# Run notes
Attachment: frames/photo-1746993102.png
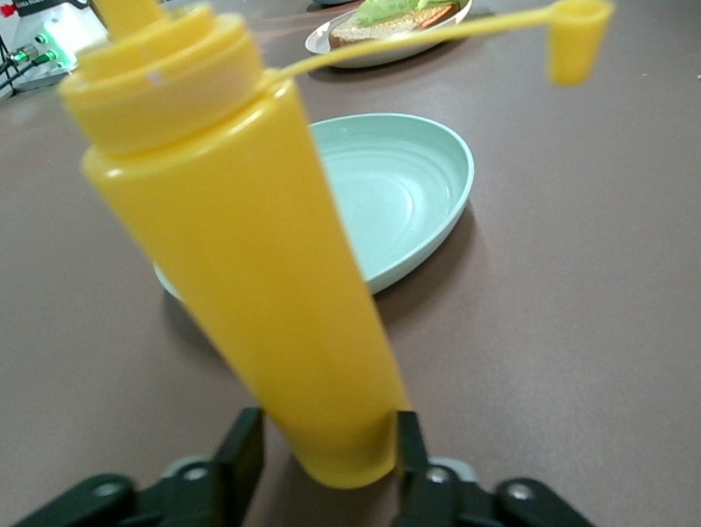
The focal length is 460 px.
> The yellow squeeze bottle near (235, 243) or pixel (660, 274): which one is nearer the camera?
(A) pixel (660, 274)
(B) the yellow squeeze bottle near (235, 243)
(B) the yellow squeeze bottle near (235, 243)
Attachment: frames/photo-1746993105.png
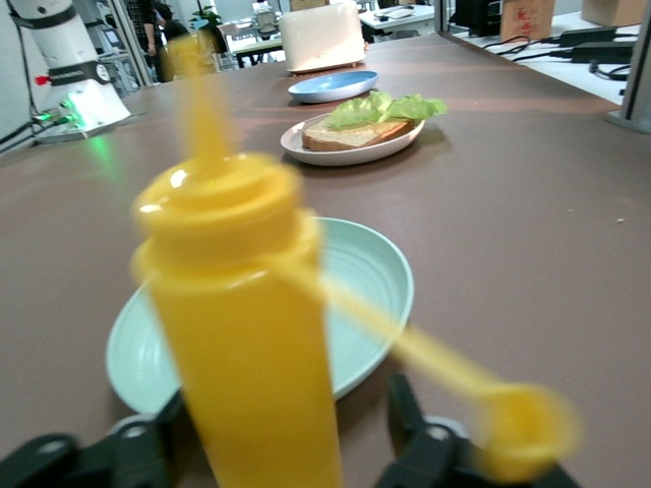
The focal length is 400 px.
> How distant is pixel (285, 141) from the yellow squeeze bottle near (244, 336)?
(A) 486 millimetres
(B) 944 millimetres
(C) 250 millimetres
(A) 486 millimetres
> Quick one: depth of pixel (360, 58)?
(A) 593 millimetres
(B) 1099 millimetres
(B) 1099 millimetres
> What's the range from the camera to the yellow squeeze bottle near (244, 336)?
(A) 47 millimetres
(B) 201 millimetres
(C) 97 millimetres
(C) 97 millimetres
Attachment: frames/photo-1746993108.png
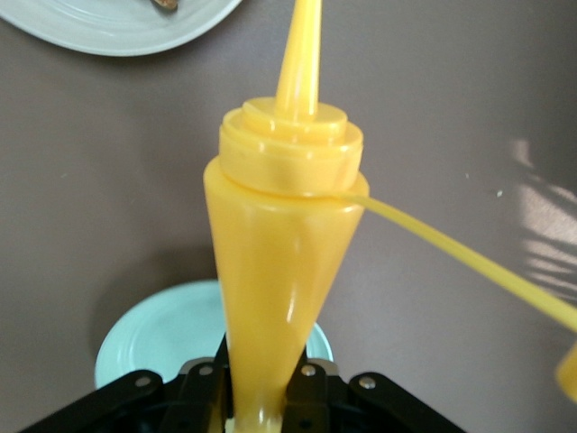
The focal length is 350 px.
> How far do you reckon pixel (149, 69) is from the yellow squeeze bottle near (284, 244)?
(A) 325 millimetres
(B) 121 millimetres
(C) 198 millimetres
(C) 198 millimetres
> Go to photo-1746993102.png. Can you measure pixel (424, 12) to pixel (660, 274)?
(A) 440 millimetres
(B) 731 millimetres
(A) 440 millimetres
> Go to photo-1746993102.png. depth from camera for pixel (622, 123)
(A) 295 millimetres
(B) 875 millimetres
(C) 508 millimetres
(A) 295 millimetres
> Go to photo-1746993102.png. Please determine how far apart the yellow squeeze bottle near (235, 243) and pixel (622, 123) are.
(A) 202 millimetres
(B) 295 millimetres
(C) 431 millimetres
(B) 295 millimetres
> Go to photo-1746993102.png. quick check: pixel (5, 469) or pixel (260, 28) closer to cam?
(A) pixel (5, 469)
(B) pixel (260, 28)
(A) pixel (5, 469)
